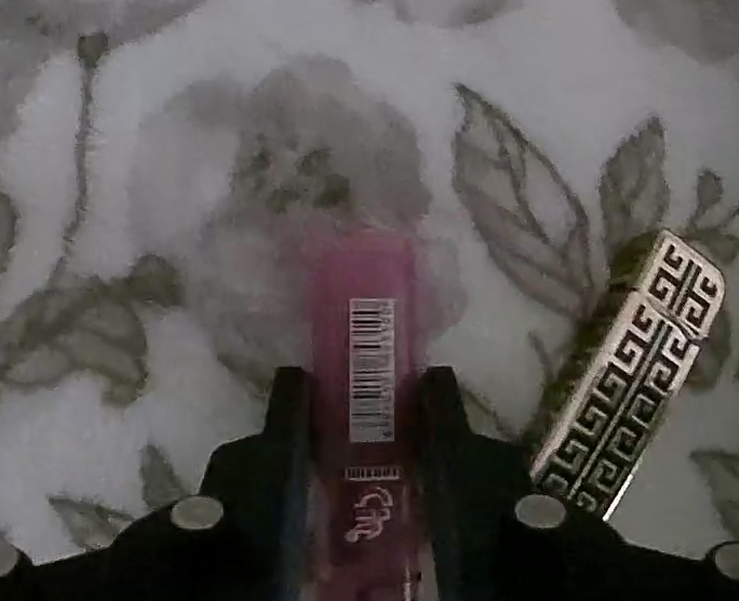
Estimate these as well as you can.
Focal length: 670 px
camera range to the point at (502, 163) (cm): 14
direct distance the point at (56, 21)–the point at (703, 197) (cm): 16
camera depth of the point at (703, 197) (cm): 14
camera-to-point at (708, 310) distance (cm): 12
